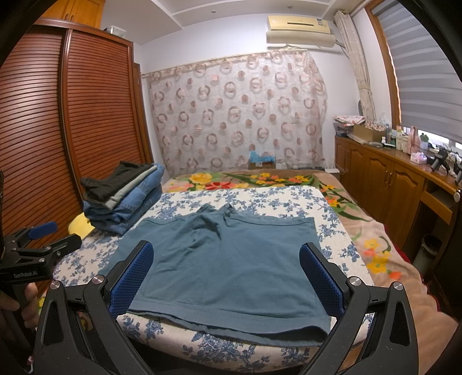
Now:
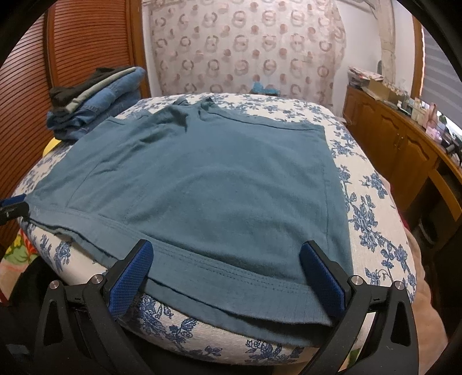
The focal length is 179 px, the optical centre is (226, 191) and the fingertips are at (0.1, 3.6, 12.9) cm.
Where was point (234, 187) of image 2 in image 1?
[262, 278]
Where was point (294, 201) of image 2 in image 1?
[296, 281]
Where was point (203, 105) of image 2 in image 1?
[226, 212]
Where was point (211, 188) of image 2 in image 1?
[249, 281]
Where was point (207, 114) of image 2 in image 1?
[230, 220]
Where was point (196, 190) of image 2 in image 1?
[241, 283]
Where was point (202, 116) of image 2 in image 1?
[227, 223]
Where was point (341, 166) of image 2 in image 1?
[325, 246]
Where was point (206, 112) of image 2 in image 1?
[229, 218]
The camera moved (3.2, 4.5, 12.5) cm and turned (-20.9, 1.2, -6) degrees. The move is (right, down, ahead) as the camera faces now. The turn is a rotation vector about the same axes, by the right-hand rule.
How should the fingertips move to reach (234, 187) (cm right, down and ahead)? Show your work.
Same point in image 1: (262, 278)
Lens distortion: too large to triangulate
Estimated depth ~ 15.1 cm
Right of the camera = (x - centre x) * depth / focal length = (234 - 226) * 15.1 / 179 = 0.7 cm
Down from the camera = (y - centre y) * depth / focal length = (187 - 191) * 15.1 / 179 = -0.3 cm
Offset = (right, down, depth) - fingertips = (0.7, -0.3, 15.1) - (0.1, 3.6, 12.9) = (0.6, -3.9, 2.2) cm
Between the fingers? no
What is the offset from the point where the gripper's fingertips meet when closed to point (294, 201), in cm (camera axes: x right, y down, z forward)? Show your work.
Same point in image 1: (296, 281)
Lens distortion: too large to triangulate
Estimated depth ~ 13.8 cm
Right of the camera ~ 5.5 cm
Down from the camera ~ 0.8 cm
Offset = (right, down, depth) - fingertips = (5.5, 0.8, 13.8) - (0.1, 3.6, 12.9) = (5.4, -2.8, 0.9) cm
Between the fingers? no
